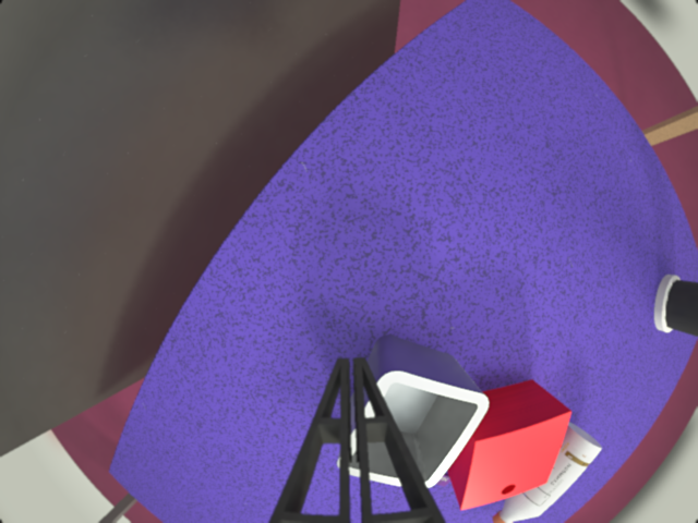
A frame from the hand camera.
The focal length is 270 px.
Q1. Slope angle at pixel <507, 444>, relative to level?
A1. approx. 0 degrees

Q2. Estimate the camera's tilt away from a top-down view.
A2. approx. 4 degrees

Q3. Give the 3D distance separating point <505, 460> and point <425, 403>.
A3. approx. 3.9 inches

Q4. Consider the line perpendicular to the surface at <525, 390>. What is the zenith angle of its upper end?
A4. approx. 90 degrees

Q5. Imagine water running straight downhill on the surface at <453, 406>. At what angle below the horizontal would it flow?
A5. approx. 90 degrees

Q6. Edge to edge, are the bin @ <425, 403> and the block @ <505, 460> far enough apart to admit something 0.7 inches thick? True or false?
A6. false

